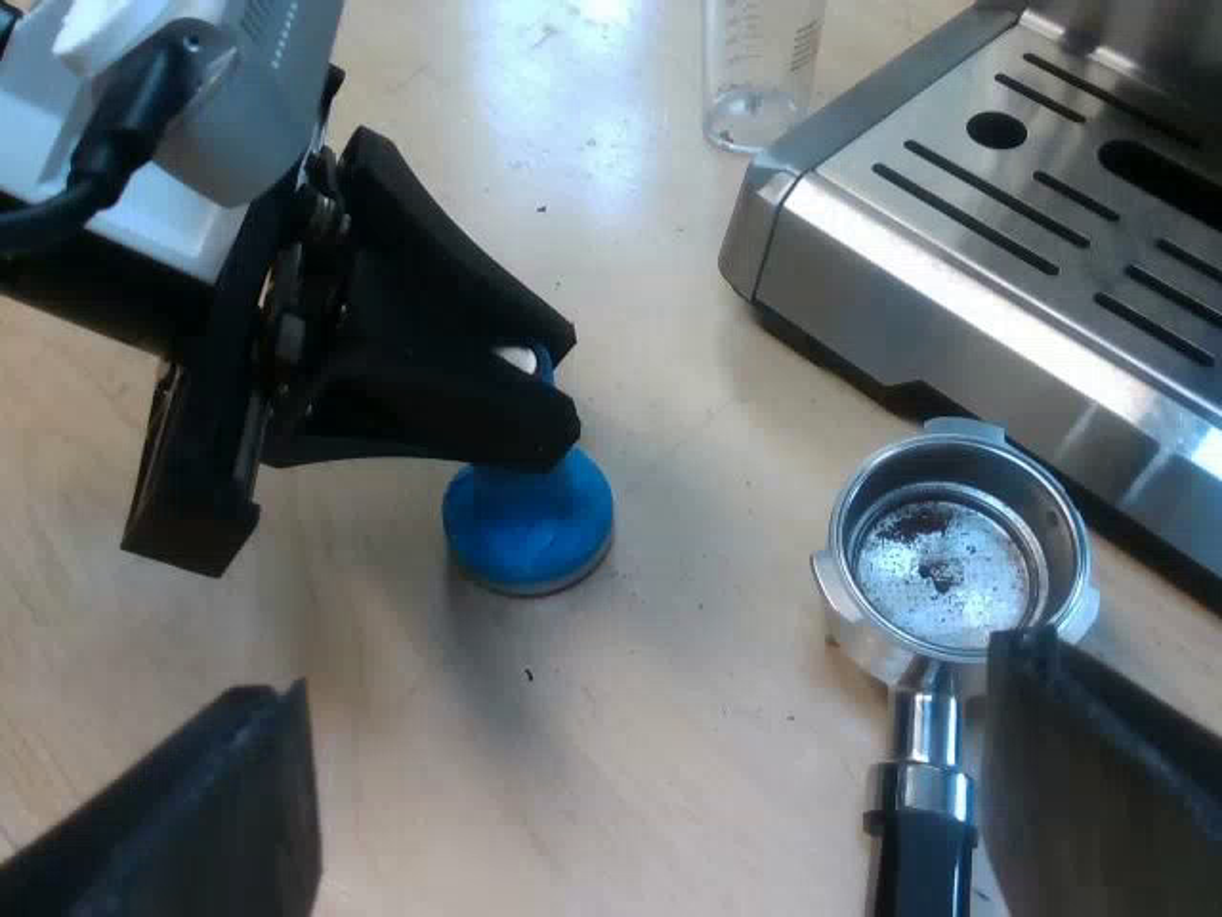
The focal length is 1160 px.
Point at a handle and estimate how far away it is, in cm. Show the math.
Pixel: (923, 858)
Endpoints: (875, 863), (970, 863)
Span in the image = 970 - 875 = 95 px
Real span ≈ 2.1 cm
Depth = focal length * real span / span in the image = 1160 * 2.1 / 95 = 25.6 cm
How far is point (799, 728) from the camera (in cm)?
31.6
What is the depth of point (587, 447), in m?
0.373
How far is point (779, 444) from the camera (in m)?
0.372
